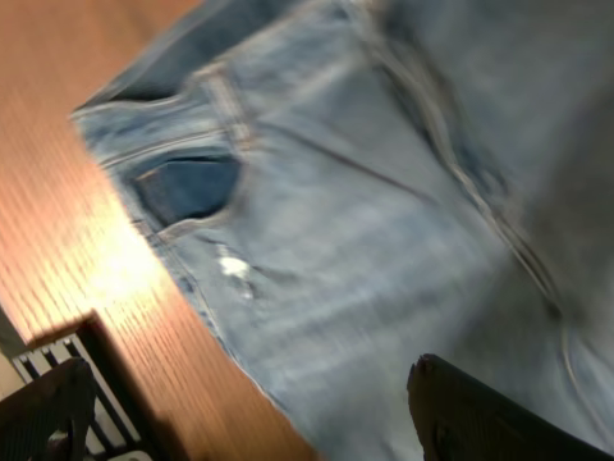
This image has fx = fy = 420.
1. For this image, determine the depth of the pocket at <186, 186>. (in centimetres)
~28.5 centimetres
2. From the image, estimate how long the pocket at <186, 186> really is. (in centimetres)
~7.2 centimetres
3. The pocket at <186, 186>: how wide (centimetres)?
~4.8 centimetres
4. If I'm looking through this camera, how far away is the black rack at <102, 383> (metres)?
~0.319 metres
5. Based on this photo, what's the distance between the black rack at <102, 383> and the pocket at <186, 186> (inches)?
~6.6 inches
